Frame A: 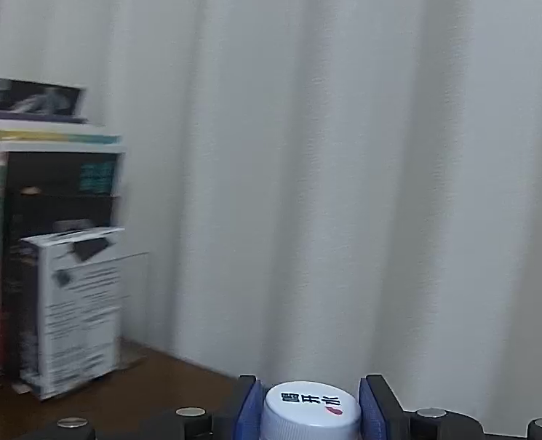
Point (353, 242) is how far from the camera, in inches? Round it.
21 in

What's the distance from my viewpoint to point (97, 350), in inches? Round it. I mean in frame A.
20 in

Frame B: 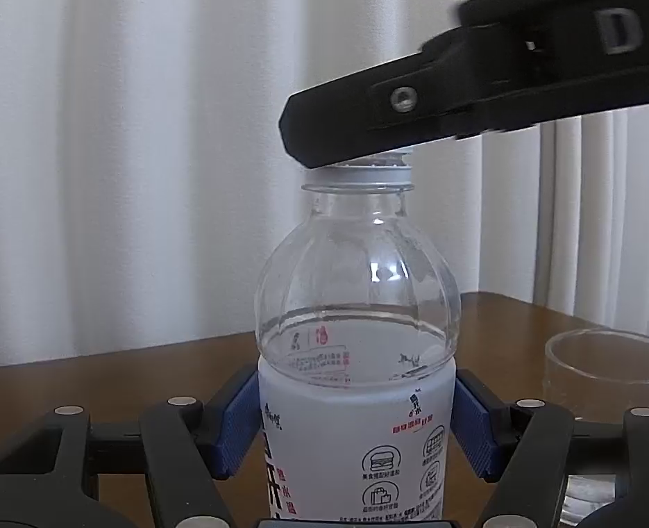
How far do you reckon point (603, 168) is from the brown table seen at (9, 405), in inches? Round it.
31 in

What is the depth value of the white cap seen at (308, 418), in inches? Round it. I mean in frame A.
5 in

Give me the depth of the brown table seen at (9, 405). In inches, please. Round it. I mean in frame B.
14 in

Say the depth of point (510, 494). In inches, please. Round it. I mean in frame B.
3 in

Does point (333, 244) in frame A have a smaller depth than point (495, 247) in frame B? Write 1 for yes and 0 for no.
1

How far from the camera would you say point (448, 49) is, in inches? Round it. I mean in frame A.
19 in

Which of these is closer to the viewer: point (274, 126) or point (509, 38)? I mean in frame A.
Point (509, 38)

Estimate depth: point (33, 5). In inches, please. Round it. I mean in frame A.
28 in

